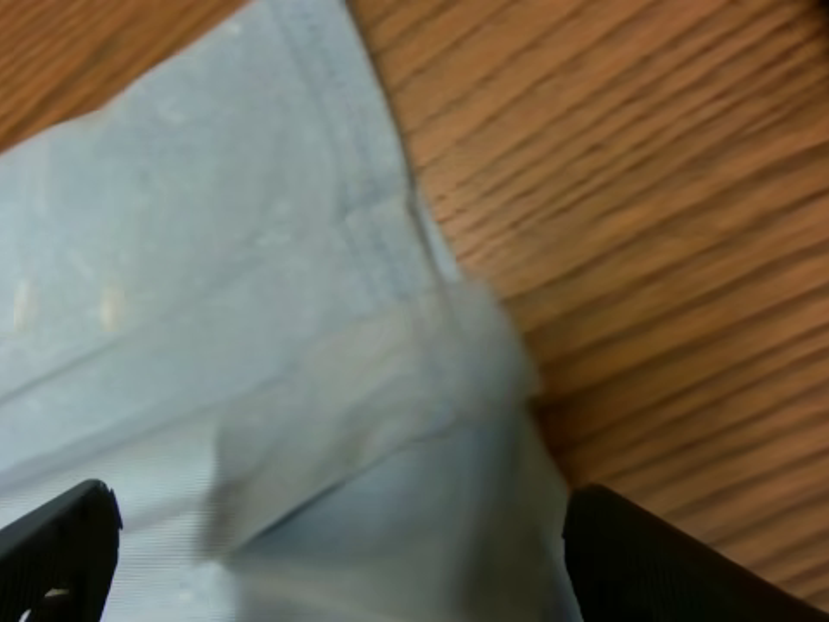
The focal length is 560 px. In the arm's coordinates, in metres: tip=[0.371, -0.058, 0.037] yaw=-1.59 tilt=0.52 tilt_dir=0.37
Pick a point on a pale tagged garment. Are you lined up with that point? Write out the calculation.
Pale tagged garment: pixel (166, 313)
Going straight down, the gripper lands at: (379, 457)
Offset right in the picture ≈ -0.061 m
Offset up in the picture ≈ 0.037 m
Picture right, in the arm's axes = (cos(yaw), sin(yaw)) = (cos(-1.59), sin(-1.59)) = (-0.019, -1.000)
Picture up, in the arm's axes = (-sin(yaw), cos(yaw)) = (1.000, -0.019)
Move = offset right * picture right + offset up * picture up = -0.061 * (-0.019, -1.000) + 0.037 * (1.000, -0.019) = (0.038, 0.060) m
Goal = tip + move = (0.371, -0.058) + (0.038, 0.060) = (0.409, 0.002) m
Length of the move = sqrt(0.038^2 + 0.060^2) = 0.071 m
Lined up (within 0.02 m)? 0.071 >= 0.02, so no
